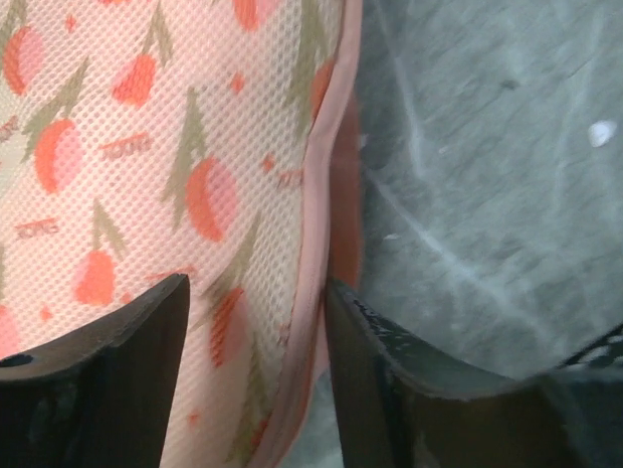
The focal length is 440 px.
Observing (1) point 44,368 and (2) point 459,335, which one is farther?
(2) point 459,335

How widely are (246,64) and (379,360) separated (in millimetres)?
114

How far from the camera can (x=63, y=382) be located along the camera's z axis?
60mm

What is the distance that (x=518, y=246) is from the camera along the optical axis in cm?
20.2

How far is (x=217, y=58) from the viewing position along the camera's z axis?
0.498ft

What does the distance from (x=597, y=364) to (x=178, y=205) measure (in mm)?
191

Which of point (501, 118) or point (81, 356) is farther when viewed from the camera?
point (501, 118)

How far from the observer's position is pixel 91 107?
0.159 m

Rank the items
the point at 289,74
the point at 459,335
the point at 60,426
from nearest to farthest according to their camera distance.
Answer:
the point at 60,426 < the point at 289,74 < the point at 459,335

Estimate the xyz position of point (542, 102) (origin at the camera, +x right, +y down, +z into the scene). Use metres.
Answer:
(0.103, -0.059, 0.203)

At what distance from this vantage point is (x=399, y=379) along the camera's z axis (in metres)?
0.068

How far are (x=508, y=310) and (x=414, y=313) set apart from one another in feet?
0.136

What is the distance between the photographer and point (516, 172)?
203 mm

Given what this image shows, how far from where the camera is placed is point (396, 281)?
0.667ft

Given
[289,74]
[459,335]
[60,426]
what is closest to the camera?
[60,426]

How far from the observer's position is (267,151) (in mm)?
152

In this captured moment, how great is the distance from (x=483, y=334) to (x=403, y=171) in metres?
0.082

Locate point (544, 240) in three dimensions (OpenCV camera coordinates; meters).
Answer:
(0.103, 0.003, 0.202)

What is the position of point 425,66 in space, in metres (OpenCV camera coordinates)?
(0.052, -0.077, 0.205)

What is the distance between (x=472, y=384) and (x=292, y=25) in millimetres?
131

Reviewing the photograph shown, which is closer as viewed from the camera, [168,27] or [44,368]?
[44,368]

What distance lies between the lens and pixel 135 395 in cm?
9.1

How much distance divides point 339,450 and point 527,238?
0.424ft
